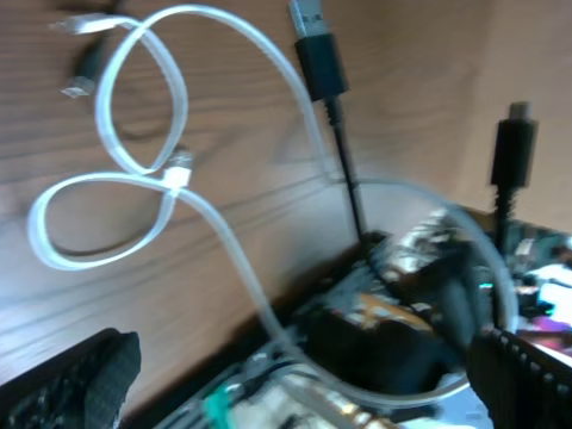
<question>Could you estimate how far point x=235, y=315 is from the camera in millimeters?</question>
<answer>372 mm</answer>
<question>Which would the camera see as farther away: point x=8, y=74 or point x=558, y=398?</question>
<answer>Point x=8, y=74</answer>
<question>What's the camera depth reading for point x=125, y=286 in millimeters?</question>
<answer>270 mm</answer>
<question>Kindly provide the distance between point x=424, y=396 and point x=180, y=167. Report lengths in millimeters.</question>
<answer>271 mm</answer>
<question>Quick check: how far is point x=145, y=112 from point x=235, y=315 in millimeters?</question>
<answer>208 mm</answer>
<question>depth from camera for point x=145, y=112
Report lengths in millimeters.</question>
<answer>243 mm</answer>
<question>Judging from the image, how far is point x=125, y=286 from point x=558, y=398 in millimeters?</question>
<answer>259 mm</answer>
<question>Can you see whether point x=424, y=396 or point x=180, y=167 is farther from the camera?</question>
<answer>Point x=424, y=396</answer>
